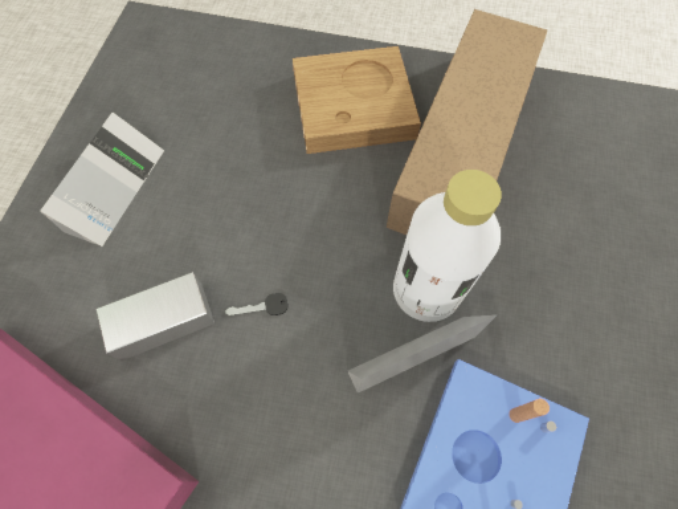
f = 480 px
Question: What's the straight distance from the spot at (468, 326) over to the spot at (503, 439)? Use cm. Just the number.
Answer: 8.8

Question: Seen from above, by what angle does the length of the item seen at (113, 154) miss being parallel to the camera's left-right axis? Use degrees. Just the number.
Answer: 69

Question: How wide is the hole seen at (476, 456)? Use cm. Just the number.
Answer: 3.6

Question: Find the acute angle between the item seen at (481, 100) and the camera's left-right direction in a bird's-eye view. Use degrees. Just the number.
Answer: 67

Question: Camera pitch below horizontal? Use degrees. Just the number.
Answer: 65

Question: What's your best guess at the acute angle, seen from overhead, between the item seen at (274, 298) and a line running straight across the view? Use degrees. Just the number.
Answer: 10

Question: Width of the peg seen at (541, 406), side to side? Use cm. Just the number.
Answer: 1.0

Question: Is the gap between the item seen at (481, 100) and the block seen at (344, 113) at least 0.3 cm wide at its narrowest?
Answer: Yes.

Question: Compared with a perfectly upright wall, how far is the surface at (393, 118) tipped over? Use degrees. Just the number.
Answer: 89

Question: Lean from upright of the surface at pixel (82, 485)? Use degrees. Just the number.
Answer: 90

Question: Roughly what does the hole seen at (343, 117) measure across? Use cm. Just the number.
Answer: 1.5

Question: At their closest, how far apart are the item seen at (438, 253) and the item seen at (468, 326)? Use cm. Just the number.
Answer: 0.5

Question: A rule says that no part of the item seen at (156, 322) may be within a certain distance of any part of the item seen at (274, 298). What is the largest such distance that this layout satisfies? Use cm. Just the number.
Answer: 1.1

